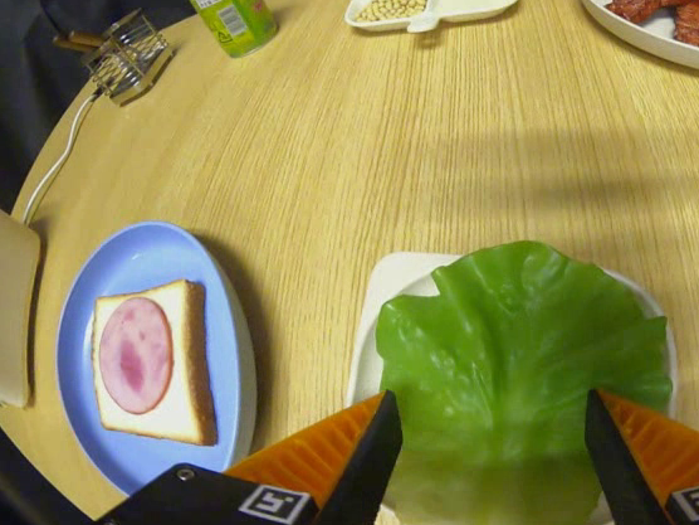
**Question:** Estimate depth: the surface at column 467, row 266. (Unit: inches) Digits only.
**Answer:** 6.3

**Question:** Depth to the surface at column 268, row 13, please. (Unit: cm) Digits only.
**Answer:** 35.4

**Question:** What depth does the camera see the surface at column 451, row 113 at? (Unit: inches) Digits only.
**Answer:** 9.2

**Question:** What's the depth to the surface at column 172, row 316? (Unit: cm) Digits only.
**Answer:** 22.8

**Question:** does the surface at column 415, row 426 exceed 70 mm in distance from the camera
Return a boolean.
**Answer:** True

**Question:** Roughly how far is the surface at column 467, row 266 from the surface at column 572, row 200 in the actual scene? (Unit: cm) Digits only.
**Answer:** 7.5

